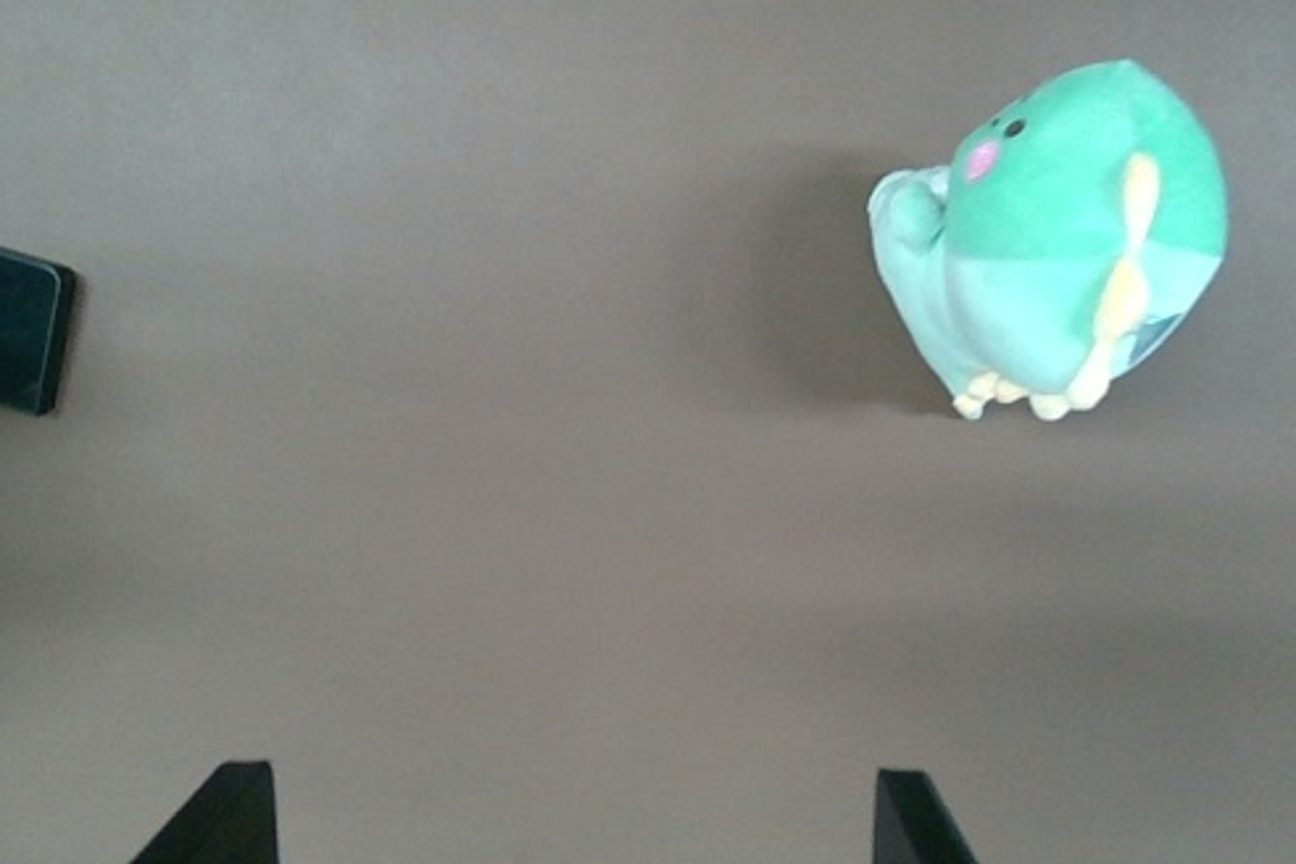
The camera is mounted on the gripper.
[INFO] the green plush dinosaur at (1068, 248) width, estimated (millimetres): 110
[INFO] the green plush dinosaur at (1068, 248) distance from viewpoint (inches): 14.6
